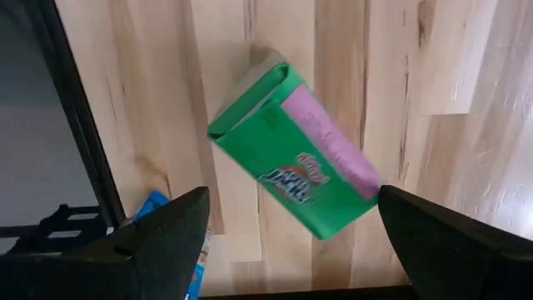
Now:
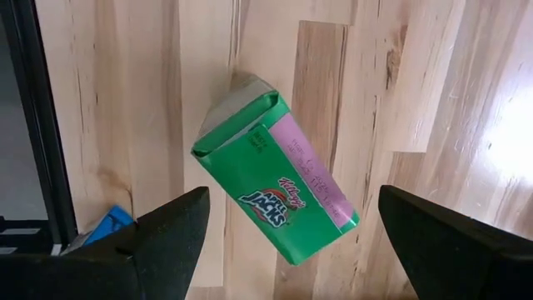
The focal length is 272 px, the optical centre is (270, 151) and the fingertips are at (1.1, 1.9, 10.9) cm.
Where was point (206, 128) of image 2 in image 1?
[221, 109]
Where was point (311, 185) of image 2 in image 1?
[331, 159]
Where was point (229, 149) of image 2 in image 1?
[243, 129]
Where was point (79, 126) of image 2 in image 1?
[112, 116]
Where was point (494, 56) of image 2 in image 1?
out of view
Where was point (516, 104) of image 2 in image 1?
out of view
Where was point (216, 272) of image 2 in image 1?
[254, 247]
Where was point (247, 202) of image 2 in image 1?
[268, 180]
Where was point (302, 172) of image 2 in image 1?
[321, 147]
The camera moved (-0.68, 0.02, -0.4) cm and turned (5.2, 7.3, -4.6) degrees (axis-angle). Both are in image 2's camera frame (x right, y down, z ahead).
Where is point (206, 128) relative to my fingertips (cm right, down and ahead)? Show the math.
Same point in image 1: (221, 109)
Lens distortion: small
With the camera's turn undone = (221, 109) rotated by (-5.2, -7.3, 4.6) degrees = (188, 128)
Shift in x = 188 − 206 = -18 px
Pixels from centre = 188 − 270 = -82 px
Depth = (focal length × move right − pixels from centre × move ahead) ÷ shift = (272 × (-0.68) − (-82) × (-0.4)) ÷ (-18) = (-184.96 − 32.8) ÷ (-18) = -217.76 ÷ (-18) = 12.1 cm
Right of the camera = (x − centre x) × depth ÷ focal length = (206 − 270) × 12.1 ÷ 272 = -2.8 cm
Down from the camera = (y − centre y) × depth ÷ focal length = (128 − 151) × 12.1 ÷ 272 = -1.0 cm
From the fingertips = (right, down, depth) − fingertips = (-2.8, -1.0, 12.1) − (1.1, 1.9, 10.9) = (-3.9, -2.9, 1.2) cm
Between the fingers? no
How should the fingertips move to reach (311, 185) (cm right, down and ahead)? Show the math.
Same point in image 1: (331, 159)
Lens distortion: small
With the camera's turn undone = (331, 159) rotated by (-5.2, -7.3, 4.6) degrees = (294, 187)
Shift in x = 294 − 311 = -17 px
Pixels from centre = 294 − 270 = 24 px
Depth = (focal length × move right − pixels from centre × move ahead) ÷ shift = (272 × (-0.68) − 24 × (-0.4)) ÷ (-17) = (-184.96 − (-9.6)) ÷ (-17) = -175.36 ÷ (-17) = 10.3 cm
Right of the camera = (x − centre x) × depth ÷ focal length = (311 − 270) × 10.3 ÷ 272 = 1.6 cm
Down from the camera = (y − centre y) × depth ÷ focal length = (185 − 151) × 10.3 ÷ 272 = 1.3 cm
From the fingertips = (right, down, depth) − fingertips = (1.6, 1.3, 10.3) − (1.1, 1.9, 10.9) = (0.5, -0.6, -0.6) cm
Between the fingers? yes
